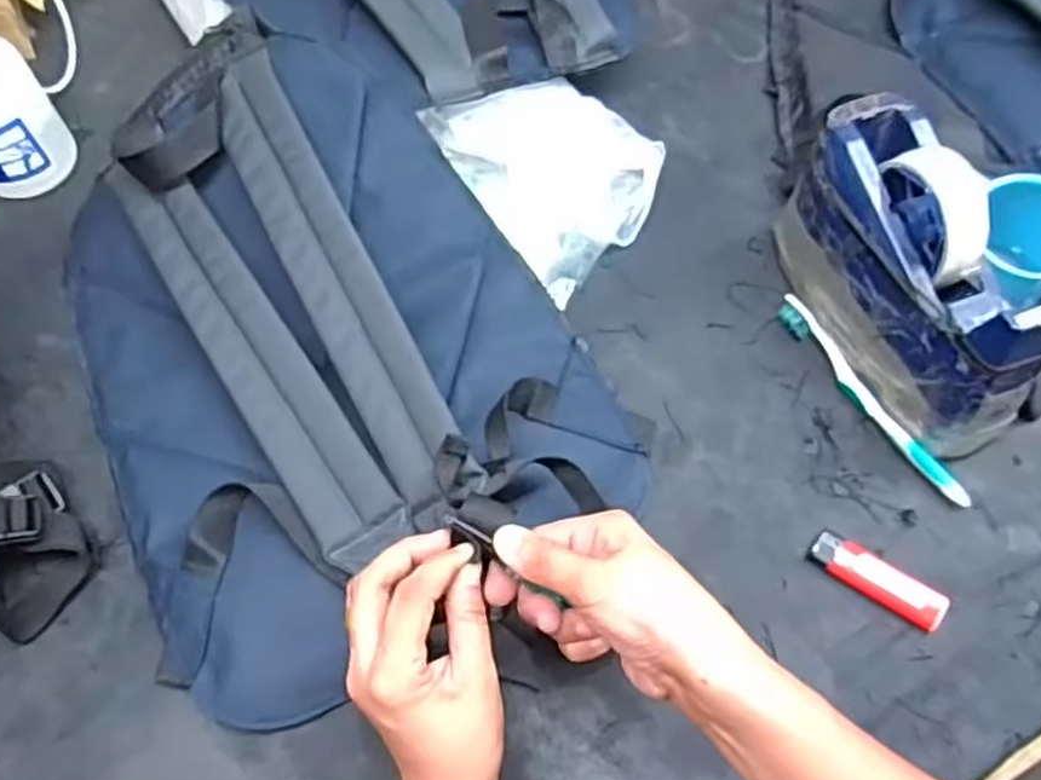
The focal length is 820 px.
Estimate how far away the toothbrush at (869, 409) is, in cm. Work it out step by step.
Opposite edges: (782, 300), (965, 509)
Real size across the line of sight ~ 18.4 cm
Size in the image = sqrt((965 - 782)**2 + (509 - 300)**2) = 278 px
Distance from the camera = focal length * real size / size in the image = 820 * 18.4 / 278 = 54.3 cm
